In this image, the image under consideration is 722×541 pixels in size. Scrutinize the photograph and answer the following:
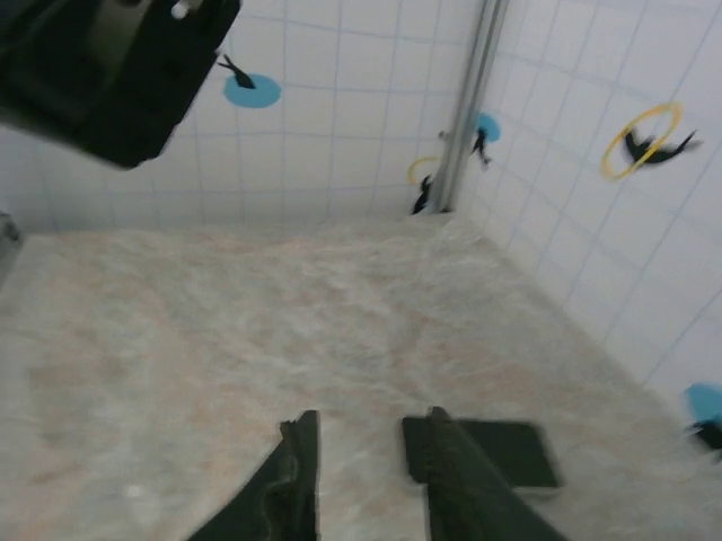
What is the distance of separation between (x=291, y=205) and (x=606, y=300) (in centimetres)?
52.4

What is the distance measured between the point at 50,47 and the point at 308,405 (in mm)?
382

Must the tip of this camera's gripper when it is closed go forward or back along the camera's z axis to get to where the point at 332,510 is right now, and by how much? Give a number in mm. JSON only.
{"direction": "forward", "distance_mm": 259}

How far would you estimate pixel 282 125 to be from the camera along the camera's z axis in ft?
2.328

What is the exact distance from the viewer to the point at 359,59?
691mm

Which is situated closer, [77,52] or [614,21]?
[77,52]

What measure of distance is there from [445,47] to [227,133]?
0.382 meters

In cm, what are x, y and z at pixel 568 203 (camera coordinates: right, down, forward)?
(28.5, -9.5, 61.8)

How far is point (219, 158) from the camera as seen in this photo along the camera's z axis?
2.312 ft

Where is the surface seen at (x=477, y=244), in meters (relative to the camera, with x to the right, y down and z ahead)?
(0.192, -0.046, 0.754)

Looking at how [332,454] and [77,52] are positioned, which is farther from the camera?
[332,454]

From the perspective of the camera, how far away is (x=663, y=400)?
50.5 cm

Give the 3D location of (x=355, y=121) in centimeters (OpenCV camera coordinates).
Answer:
(-1.6, -25.4, 74.7)

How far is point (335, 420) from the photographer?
1.395 feet

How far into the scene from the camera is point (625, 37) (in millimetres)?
514

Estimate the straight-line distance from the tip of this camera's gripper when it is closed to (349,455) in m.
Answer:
0.329

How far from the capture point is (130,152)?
5.32 inches

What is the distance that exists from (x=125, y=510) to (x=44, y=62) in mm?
345

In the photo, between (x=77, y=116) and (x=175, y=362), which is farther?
(x=175, y=362)

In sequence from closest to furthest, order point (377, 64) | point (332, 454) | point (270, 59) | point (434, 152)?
1. point (332, 454)
2. point (270, 59)
3. point (377, 64)
4. point (434, 152)

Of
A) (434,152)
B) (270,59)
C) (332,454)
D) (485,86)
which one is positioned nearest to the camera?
(332,454)

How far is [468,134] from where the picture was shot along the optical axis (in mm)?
804

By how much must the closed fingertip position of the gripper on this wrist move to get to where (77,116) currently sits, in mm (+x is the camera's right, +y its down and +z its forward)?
(-75, -74, 16)

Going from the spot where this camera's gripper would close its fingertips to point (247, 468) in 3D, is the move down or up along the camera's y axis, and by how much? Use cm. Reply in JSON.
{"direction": "down", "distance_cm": 13.3}

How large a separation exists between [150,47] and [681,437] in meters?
0.572

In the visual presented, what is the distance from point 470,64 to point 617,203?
0.354m

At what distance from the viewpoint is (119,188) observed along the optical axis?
0.676 m
